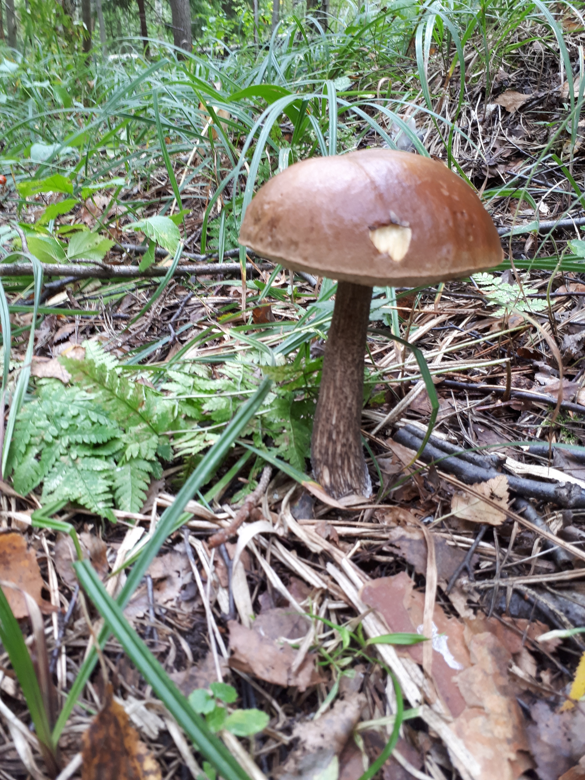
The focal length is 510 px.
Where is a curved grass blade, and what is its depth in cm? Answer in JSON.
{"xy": [425, 379], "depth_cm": 21.9}
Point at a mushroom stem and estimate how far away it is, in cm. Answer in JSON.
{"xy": [343, 397], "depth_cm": 23.7}
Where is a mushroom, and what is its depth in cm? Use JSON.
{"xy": [363, 254], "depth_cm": 17.3}
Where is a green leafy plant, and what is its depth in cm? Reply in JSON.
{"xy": [92, 437], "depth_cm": 22.3}
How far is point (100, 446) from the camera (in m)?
0.229
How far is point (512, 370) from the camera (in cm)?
31.8
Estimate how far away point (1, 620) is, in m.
0.147
